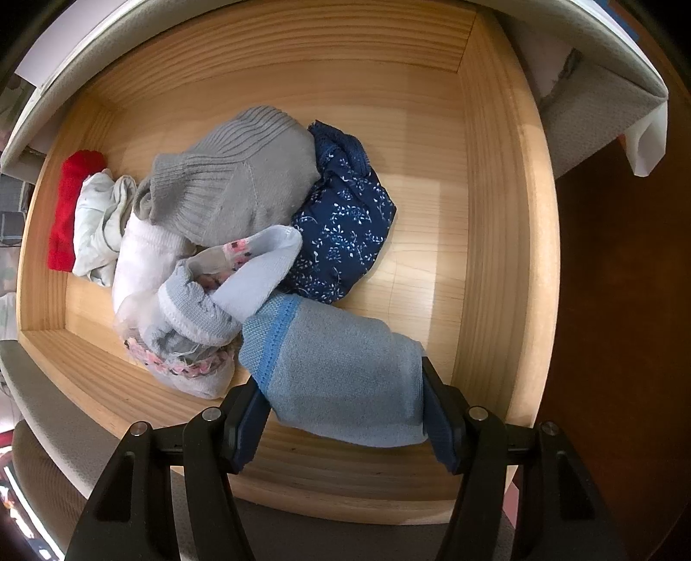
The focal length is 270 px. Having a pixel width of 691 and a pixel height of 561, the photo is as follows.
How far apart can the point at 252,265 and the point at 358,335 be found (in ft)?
0.169

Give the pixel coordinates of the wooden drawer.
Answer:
(492, 242)

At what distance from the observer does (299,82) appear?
173mm

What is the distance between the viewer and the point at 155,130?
20.1 cm

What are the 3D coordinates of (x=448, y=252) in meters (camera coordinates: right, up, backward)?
(0.065, 0.026, -0.158)

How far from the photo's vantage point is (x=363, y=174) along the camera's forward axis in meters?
0.133

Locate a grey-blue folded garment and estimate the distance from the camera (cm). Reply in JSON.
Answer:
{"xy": [346, 371], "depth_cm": 9.2}

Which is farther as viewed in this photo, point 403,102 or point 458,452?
point 403,102

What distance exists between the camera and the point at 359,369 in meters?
0.092

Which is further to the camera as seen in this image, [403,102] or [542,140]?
[403,102]

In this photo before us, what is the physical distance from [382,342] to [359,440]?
0.042 meters

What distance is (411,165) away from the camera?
16.1cm

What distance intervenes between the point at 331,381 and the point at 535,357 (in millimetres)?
74

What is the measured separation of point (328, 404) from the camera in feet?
0.301

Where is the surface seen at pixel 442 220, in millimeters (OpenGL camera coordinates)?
(62, 47, -159)

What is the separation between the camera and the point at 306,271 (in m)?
0.133

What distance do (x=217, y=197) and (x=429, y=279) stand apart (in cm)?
12.8

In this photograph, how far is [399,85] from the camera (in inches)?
6.34

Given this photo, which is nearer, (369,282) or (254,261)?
(254,261)
